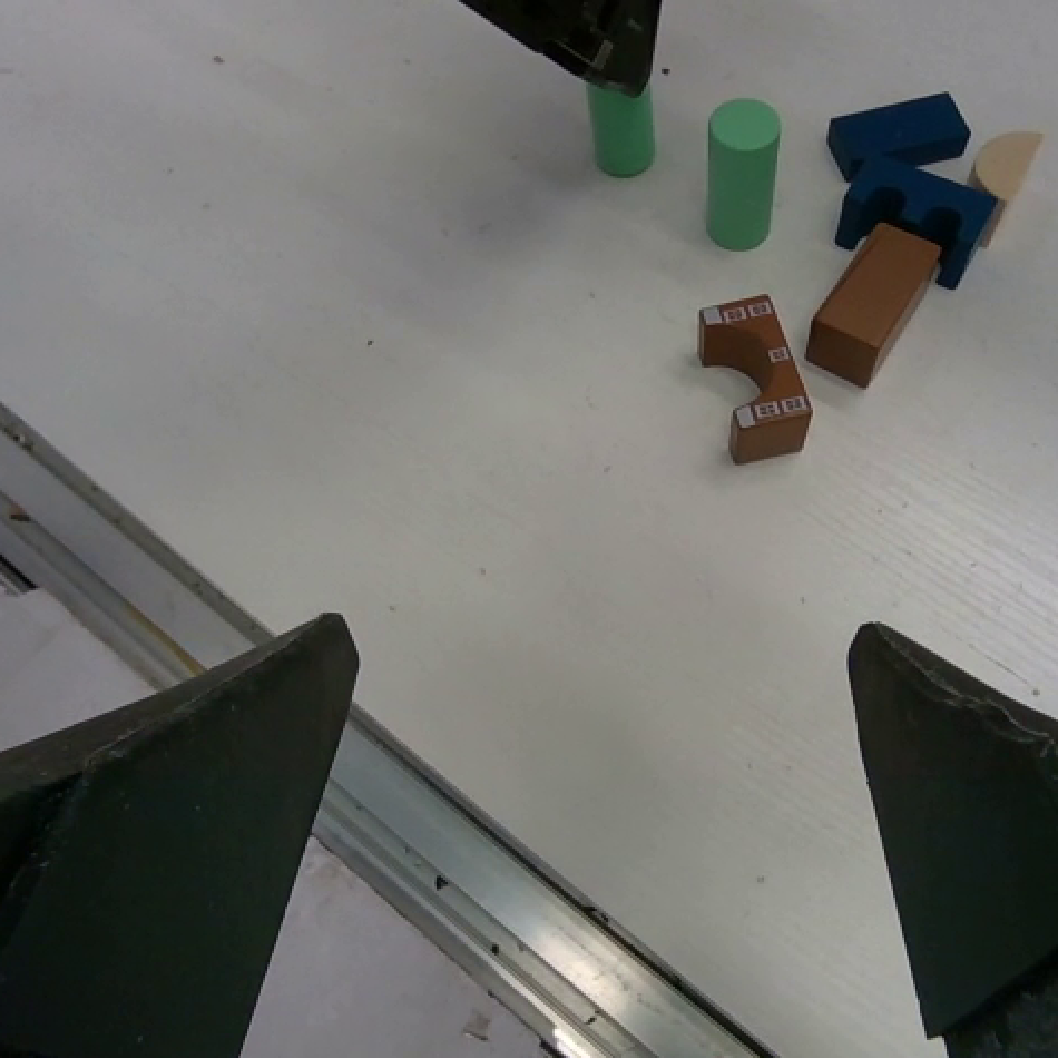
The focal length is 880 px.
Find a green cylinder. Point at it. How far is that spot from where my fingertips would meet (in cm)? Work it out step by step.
Where the fingertips would meet: pixel (598, 645), depth ≈ 14.9 cm
Green cylinder: pixel (747, 128), depth ≈ 35.1 cm
Ahead = object depth − fingertip depth = 35.1 − 14.9 = 20.2 cm
Right of the fingertips ≈ 5.2 cm
Down from the fingertips ≈ -18.6 cm
Total distance = √(ahead² + right² + down²) = √(20.2² + 5.2² + (-18.6)²) = 27.9 cm
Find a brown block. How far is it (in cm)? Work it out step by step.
Position in the image: (740, 335)
Opposite edges: (729, 303), (779, 455)
Apparent span = √((779 − 729)² + (455 − 303)²) = 160 px
True span ≈ 6.5 cm
Depth = focal length × true span ÷ apparent span = 880 × 6.5 ÷ 160 = 35.8 cm
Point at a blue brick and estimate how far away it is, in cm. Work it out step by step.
Position in the image: (914, 132)
Opposite edges: (832, 152), (962, 122)
Apparent span = √((962 − 832)² + (152 − 122)²) = 133 px
True span ≈ 6.2 cm
Depth = focal length × true span ÷ apparent span = 880 × 6.2 ÷ 133 = 41.0 cm
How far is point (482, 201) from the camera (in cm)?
42.2
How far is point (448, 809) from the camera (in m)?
0.317
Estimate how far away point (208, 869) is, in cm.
10.3
